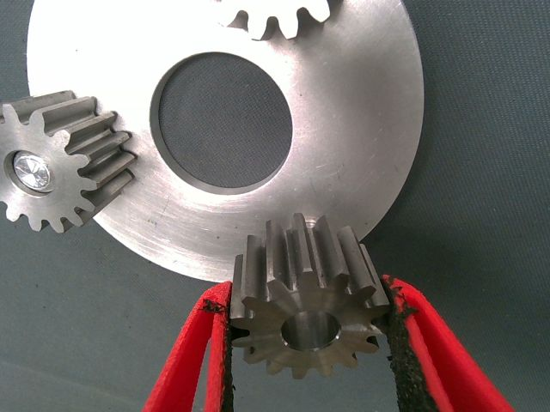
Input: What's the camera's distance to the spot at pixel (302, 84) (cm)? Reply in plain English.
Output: Depth: 10.8 centimeters.
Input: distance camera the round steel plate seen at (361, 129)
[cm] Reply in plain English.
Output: Roughly 11.3 centimeters.
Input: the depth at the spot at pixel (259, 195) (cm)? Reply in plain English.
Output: About 12.7 centimeters from the camera.
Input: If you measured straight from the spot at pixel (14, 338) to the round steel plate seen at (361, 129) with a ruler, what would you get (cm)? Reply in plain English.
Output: It's about 22.0 centimeters.
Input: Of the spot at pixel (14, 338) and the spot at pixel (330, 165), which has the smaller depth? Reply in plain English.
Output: Closer: the spot at pixel (330, 165)
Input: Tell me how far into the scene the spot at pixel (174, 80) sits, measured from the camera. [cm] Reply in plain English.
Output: About 11.5 centimeters.
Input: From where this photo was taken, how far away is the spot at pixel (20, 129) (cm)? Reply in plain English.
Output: Approximately 9.2 centimeters.
